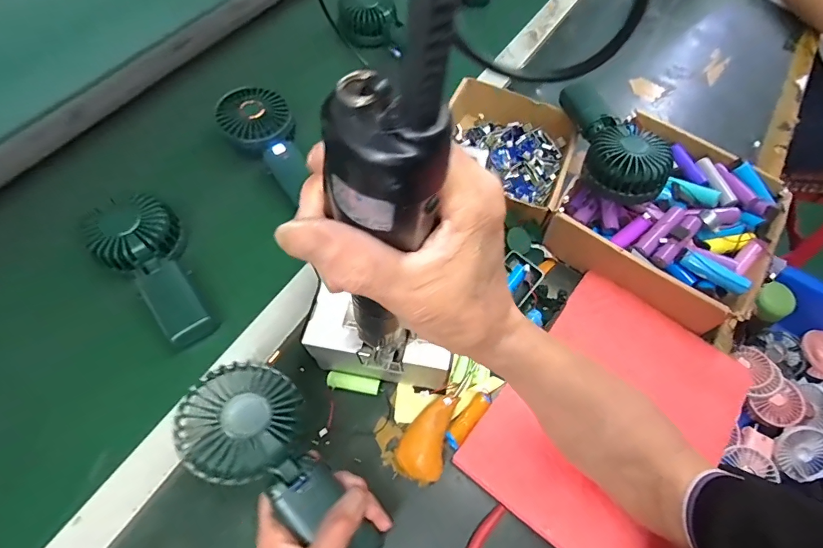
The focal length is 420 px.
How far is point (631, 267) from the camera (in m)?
0.454
